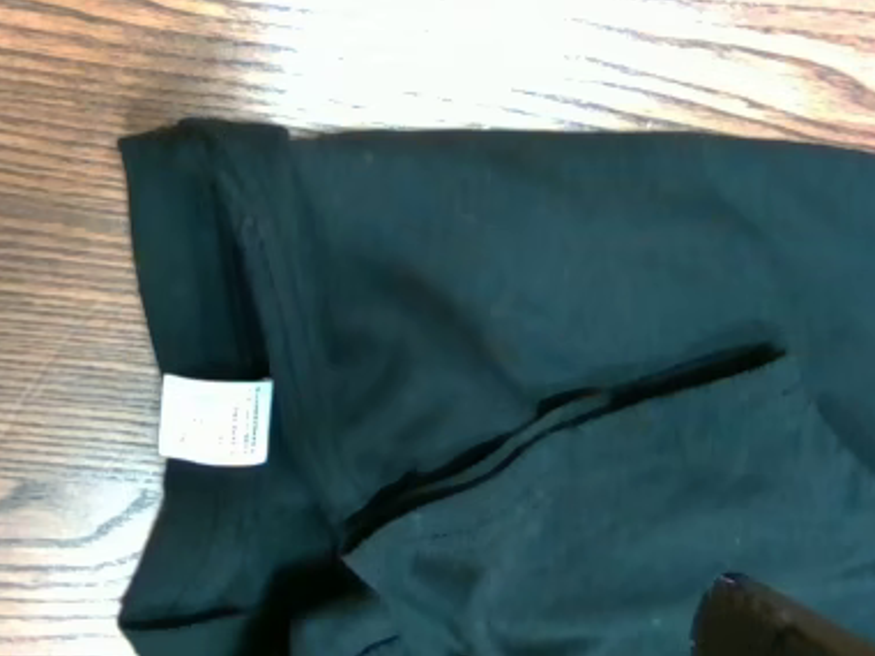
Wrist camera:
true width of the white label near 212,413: 1.3 in.
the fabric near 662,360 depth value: 9.8 in.
